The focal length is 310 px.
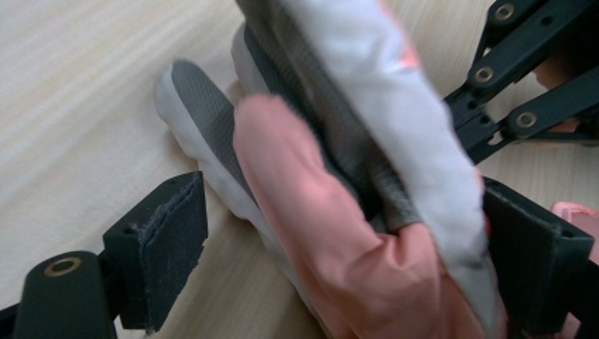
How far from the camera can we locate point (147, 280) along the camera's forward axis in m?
0.06

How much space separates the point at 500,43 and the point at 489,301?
3.26 inches

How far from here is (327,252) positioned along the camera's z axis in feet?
0.24

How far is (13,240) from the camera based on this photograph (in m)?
0.10

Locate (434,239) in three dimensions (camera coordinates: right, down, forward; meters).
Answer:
(0.032, 0.016, 0.072)

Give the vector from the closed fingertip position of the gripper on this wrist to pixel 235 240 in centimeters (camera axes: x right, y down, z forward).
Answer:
(-3.6, 2.1, 1.1)

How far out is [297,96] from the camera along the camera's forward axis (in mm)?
88

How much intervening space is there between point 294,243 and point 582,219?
0.649 feet

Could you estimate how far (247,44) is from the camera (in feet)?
0.32

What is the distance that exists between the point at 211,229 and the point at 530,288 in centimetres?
10.3

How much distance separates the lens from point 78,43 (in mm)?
138

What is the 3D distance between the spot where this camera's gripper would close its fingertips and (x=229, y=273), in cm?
5.0

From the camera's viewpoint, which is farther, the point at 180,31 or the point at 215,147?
the point at 180,31

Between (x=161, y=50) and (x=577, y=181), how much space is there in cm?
26.6

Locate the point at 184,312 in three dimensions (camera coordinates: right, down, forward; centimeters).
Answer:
(-4.2, 5.2, 11.0)

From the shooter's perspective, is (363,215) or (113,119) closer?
(363,215)

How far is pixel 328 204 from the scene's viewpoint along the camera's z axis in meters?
0.07

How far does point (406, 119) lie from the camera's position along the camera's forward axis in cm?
7.1

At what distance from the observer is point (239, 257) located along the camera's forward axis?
12.3cm

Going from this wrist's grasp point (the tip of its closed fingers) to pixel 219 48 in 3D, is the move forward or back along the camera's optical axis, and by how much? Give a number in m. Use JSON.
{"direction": "forward", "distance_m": 0.046}

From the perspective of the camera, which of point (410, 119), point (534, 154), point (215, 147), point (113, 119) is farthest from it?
point (534, 154)

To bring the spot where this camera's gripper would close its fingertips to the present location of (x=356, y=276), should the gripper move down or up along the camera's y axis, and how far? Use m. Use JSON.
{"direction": "down", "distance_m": 0.018}

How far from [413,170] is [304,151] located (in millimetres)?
27

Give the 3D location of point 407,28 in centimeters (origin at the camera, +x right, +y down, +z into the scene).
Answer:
(7.5, -9.8, 21.1)

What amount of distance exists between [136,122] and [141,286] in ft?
0.29

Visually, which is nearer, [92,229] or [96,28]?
[92,229]

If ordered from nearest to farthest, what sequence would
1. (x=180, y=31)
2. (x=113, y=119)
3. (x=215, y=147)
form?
1. (x=215, y=147)
2. (x=113, y=119)
3. (x=180, y=31)
